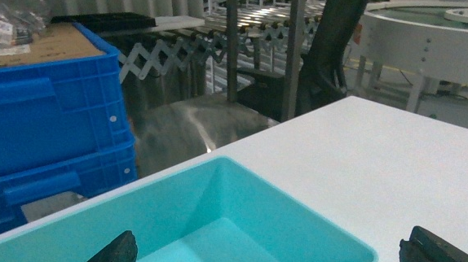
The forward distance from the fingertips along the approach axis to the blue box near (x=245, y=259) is 21.8 cm.
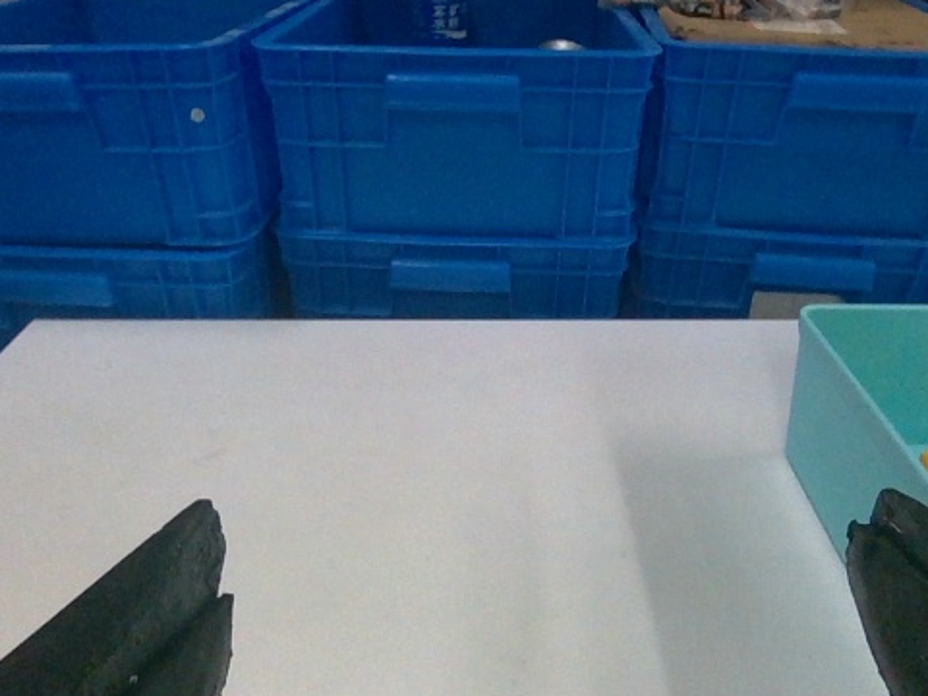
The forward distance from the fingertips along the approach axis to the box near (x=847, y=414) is 24.8 cm.
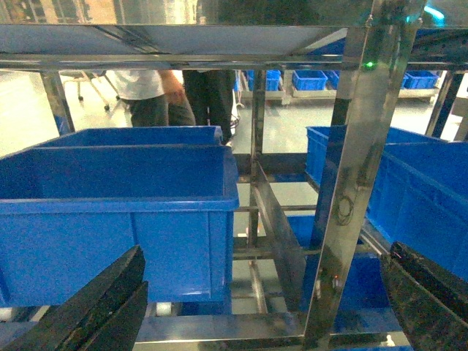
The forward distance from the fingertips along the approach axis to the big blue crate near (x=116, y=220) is 23.1 cm.
